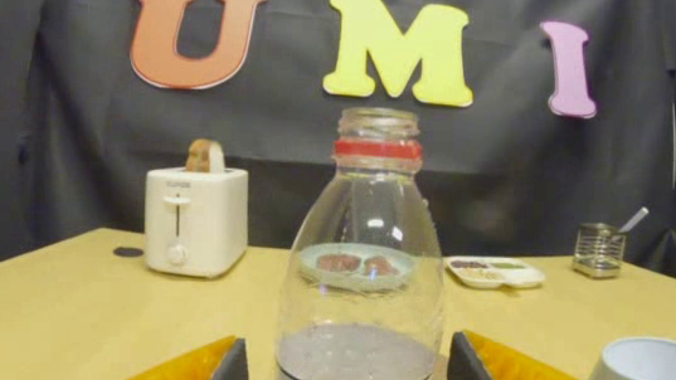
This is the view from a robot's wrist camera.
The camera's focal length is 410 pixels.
the toaster @ (195, 220) camera range: 21 in.
camera distance the spot at (635, 8) minus the table @ (30, 335): 27 in.
distance from camera to the spot at (429, 24): 35 in.
the cup @ (650, 370) observed depth: 6 in.
the spot at (345, 302) camera distance: 5 in.
lens-to-spot at (433, 142) distance: 35 in.
lens-to-spot at (35, 120) distance: 29 in.
